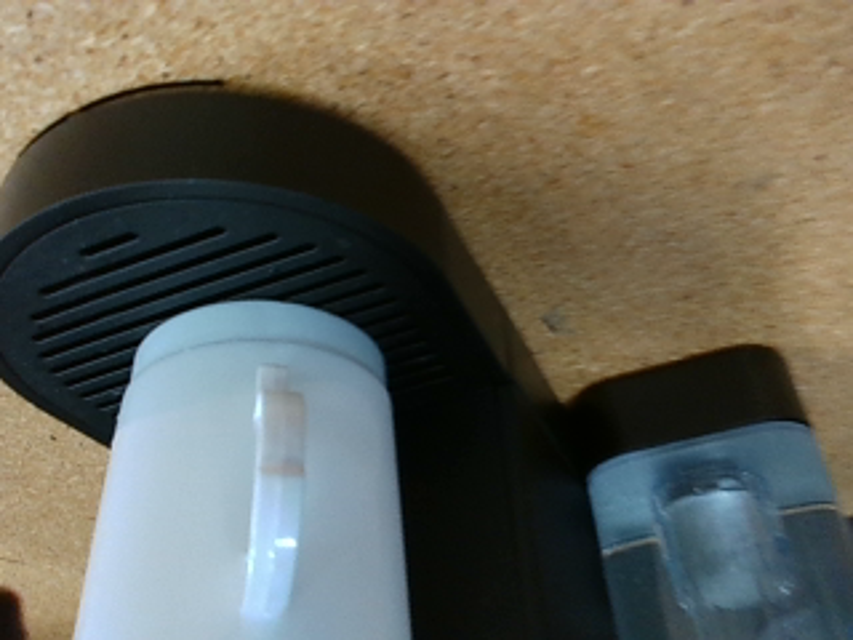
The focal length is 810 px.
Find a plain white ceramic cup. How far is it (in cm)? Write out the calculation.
Location: (227, 433)
Edge pixels: (110, 470), (395, 470)
Span in the image = 395 - 110 = 285 px
Real span ~ 6.2 cm
Distance = focal length * real span / span in the image = 810 * 6.2 / 285 = 17.6 cm
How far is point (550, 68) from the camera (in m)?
0.180
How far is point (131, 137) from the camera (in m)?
0.168
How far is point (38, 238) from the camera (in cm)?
16.8
